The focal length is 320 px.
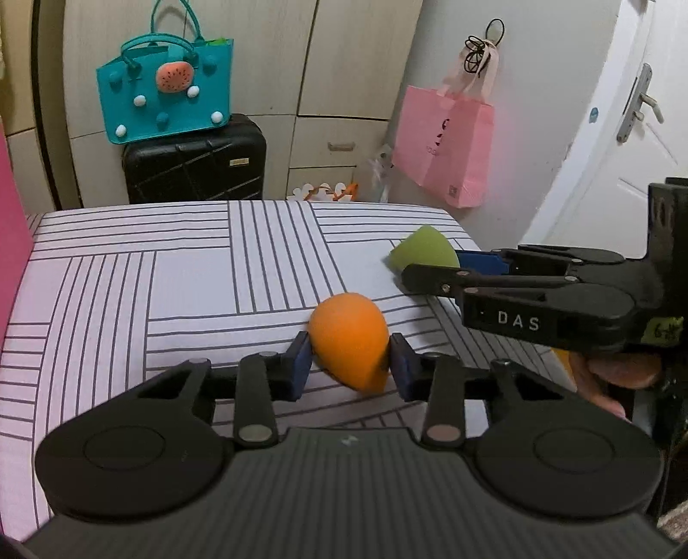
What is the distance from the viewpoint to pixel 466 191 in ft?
2.26

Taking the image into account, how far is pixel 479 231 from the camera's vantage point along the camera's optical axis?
29.30 inches

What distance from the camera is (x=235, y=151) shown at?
655mm

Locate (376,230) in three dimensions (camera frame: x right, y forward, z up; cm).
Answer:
(2.5, 26.6, 3.0)

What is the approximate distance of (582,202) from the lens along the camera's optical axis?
1.977 ft

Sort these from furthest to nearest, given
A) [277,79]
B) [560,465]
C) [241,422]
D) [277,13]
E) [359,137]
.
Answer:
[359,137]
[277,79]
[277,13]
[241,422]
[560,465]

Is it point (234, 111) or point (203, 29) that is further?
point (234, 111)

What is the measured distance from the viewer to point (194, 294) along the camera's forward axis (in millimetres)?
176

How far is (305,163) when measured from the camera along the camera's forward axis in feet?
3.32

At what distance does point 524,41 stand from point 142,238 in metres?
0.79

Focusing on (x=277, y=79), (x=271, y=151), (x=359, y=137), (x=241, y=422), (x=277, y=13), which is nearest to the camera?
(x=241, y=422)

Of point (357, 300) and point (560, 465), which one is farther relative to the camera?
point (357, 300)

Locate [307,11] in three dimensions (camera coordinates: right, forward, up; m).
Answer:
(-0.103, 0.653, 0.676)

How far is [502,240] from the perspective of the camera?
682 millimetres

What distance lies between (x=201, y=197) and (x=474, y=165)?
627mm

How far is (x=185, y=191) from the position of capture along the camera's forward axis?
0.65 m

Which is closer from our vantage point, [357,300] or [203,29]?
[357,300]

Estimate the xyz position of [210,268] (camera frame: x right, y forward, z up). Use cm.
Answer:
(-8.7, 19.3, -0.2)

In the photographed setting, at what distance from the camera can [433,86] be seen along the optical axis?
2.692 feet

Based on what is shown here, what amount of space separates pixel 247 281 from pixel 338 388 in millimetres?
88

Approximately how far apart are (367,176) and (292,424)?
100.8cm

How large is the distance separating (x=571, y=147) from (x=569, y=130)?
0.114 feet

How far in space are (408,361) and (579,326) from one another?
0.243ft
